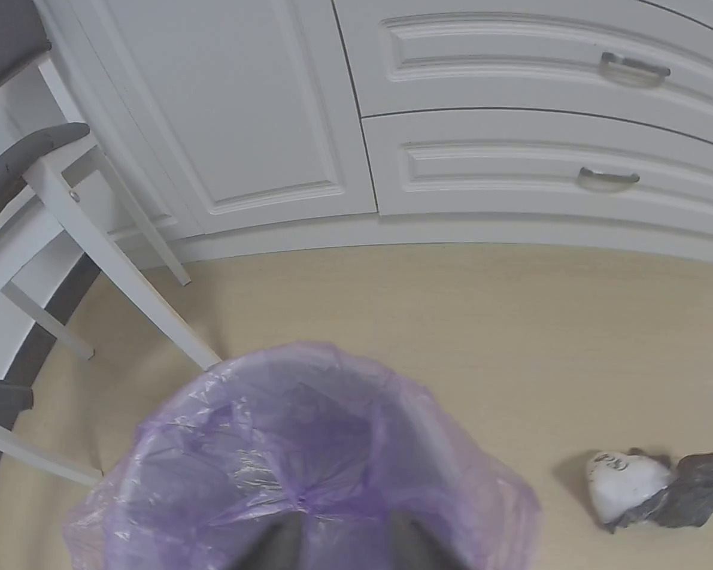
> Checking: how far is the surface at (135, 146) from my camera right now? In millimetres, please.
525
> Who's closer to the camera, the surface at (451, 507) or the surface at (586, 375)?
surface at (451, 507)
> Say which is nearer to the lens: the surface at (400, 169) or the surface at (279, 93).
surface at (279, 93)
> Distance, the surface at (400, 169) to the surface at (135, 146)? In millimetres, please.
512
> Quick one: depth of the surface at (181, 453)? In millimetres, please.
189
